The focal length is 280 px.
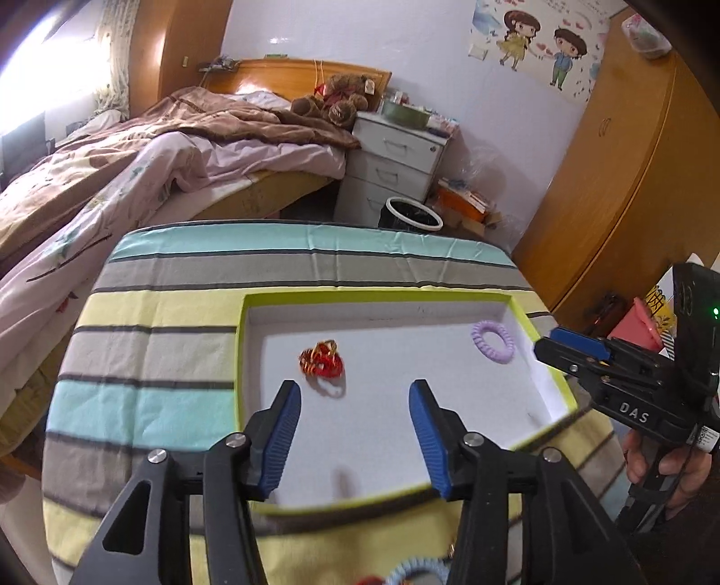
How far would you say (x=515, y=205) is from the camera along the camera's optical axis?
1323mm

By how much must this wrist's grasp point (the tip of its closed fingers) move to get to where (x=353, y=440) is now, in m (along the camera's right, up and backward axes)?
(-0.002, -0.049, -0.040)

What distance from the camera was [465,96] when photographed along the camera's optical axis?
3.462 feet

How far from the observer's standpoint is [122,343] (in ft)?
0.54

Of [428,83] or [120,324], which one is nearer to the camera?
[120,324]

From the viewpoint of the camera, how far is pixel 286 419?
9.6 centimetres

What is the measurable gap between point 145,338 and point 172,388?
5.6 cm

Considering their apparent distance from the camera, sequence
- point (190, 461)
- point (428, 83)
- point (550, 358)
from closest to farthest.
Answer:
point (190, 461) < point (550, 358) < point (428, 83)

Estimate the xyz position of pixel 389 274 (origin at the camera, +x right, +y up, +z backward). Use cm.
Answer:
(3.5, 4.5, -30.5)

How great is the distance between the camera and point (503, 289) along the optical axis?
0.35 metres

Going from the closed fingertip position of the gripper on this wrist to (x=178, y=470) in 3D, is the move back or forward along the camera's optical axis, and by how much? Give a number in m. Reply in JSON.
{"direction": "back", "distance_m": 0.067}

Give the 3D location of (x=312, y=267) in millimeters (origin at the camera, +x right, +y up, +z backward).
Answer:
(-47, 49, -281)

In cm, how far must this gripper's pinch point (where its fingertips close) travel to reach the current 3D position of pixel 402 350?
11.0

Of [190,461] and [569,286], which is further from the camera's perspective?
[569,286]

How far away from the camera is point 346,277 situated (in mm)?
285

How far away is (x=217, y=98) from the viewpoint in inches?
45.23

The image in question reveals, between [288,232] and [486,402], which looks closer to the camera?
[486,402]

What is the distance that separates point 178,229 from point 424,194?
3.466ft

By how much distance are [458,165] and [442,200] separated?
28.4 centimetres

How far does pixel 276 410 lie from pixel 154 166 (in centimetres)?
58.0

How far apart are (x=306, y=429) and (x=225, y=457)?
10.9cm

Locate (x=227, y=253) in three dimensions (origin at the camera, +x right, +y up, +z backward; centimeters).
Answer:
(-13.9, 6.6, -26.7)

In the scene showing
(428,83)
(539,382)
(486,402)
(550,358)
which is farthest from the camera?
(428,83)

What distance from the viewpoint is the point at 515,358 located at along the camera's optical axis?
0.857ft

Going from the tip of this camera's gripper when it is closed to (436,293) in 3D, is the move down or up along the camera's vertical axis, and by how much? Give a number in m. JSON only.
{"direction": "up", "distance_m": 0.055}

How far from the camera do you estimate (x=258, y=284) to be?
0.819 feet

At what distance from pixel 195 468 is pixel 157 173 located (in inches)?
23.24
